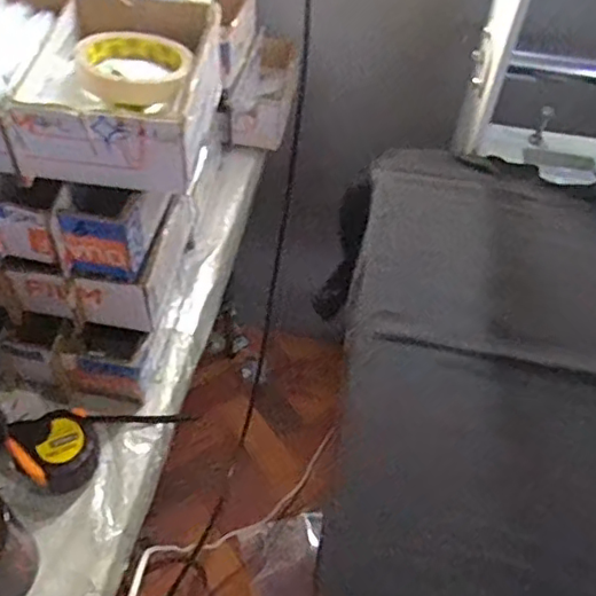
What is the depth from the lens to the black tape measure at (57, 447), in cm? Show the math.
Edges: (5, 448), (99, 448)
Real size across the line of sight ≈ 8.7 cm
Size in the image = 99 − 5 = 94 px
Focal length ≈ 650 px
Distance from the camera = focal length × real size ÷ size in the image = 650 × 8.7 ÷ 94 = 60.2 cm
